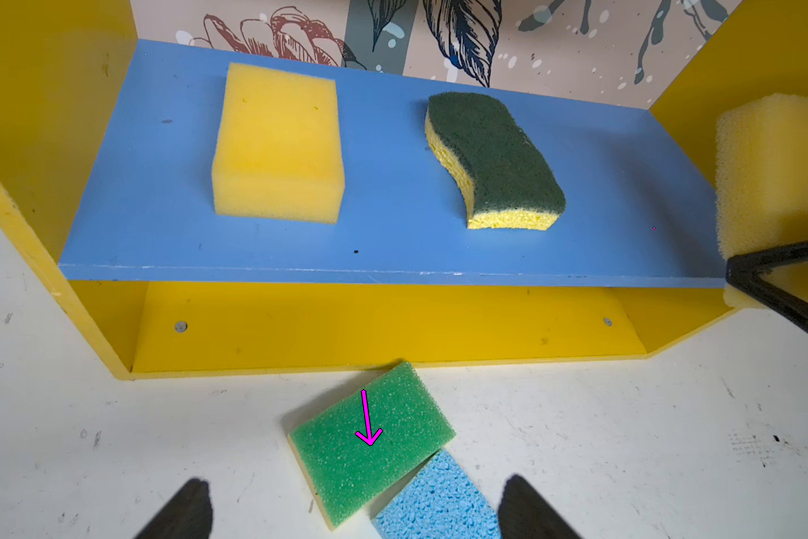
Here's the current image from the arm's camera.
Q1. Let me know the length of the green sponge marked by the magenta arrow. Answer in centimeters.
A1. 11.5 cm

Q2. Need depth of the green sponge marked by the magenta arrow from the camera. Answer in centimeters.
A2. 29.0 cm

